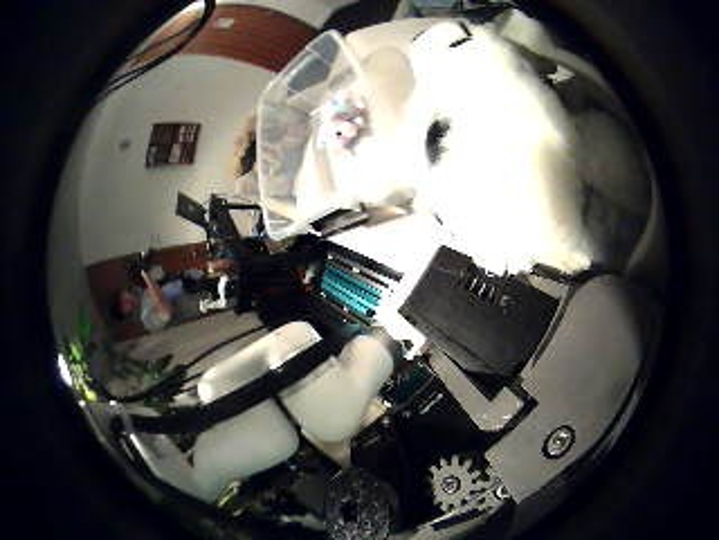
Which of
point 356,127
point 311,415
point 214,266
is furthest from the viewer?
point 214,266

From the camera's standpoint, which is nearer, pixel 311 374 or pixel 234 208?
pixel 311 374

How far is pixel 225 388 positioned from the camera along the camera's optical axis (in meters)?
0.14

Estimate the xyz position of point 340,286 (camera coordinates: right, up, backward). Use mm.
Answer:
(-51, -70, -544)

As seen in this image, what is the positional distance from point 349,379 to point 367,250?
0.912 feet

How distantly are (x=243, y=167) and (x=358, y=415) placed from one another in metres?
1.20

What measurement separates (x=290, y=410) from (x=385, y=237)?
355 mm

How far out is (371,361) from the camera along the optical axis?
24.3 centimetres

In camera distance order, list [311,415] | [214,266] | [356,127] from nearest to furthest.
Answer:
[311,415], [356,127], [214,266]

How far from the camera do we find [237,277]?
2.562 ft

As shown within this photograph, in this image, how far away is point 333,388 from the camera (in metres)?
0.20

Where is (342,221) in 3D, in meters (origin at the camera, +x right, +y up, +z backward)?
(-0.024, 0.077, -0.293)

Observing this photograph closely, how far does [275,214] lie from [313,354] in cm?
29.0

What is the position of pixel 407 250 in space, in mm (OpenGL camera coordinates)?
(109, 30, -347)

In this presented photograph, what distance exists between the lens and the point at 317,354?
21.6 centimetres

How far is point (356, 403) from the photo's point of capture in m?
0.19

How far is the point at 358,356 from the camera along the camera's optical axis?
0.25m

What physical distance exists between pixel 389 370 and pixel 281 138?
0.59 meters

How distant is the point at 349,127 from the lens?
11.94 inches

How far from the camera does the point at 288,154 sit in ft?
1.25

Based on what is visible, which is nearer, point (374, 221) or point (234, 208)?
point (374, 221)

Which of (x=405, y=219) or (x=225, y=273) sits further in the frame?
(x=225, y=273)

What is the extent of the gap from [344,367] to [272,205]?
34.7 cm
